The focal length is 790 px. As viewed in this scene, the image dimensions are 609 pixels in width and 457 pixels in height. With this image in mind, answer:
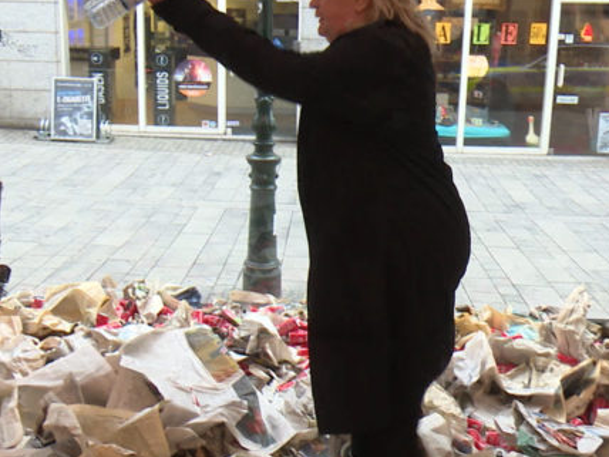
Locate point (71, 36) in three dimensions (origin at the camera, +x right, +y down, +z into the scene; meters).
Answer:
(-2.71, -2.24, 9.05)

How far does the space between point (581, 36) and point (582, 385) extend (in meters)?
6.51

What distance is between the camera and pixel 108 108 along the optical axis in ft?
30.1

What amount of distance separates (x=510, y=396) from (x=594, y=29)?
6727mm

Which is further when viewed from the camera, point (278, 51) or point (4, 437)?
point (4, 437)

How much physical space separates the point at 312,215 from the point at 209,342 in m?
1.25

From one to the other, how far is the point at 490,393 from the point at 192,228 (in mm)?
3316

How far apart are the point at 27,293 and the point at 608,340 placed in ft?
9.19

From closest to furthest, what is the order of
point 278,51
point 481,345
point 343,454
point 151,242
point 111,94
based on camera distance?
point 278,51, point 343,454, point 481,345, point 151,242, point 111,94

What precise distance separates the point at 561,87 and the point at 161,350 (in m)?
7.39

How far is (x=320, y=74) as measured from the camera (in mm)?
1784

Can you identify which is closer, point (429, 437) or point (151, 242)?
point (429, 437)

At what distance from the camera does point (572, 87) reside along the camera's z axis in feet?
29.5

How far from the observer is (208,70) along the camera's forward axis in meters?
9.30

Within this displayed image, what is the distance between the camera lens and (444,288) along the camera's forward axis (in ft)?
6.65

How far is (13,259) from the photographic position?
518 centimetres

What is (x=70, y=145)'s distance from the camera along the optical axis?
8512mm

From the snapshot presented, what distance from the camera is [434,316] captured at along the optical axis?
6.64ft

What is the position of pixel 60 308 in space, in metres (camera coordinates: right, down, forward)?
(-1.13, 0.37, 3.64)

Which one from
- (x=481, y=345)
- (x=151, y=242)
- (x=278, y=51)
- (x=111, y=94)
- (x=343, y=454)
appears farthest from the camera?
(x=111, y=94)

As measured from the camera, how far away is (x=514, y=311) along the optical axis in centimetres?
457

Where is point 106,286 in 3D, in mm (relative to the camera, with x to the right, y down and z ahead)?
(-1057, 310, 4186)

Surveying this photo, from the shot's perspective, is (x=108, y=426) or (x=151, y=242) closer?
(x=108, y=426)
